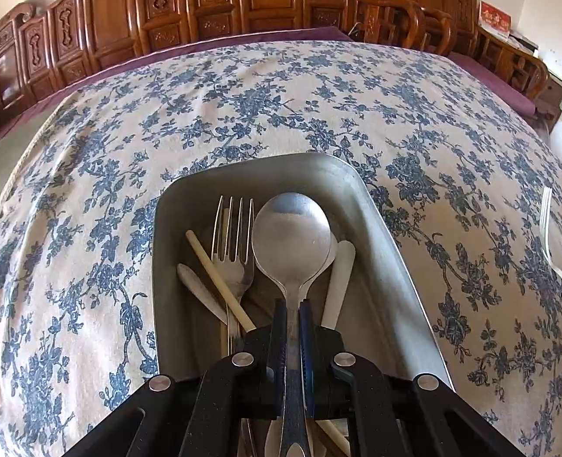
The camera depth at the point at 499,147 is 28 cm.
From the lens, the point at 472,191 is about 22 cm away.
The grey utensil box at pixel 385,244 and the point at 340,191 sit about 5 cm from each other.
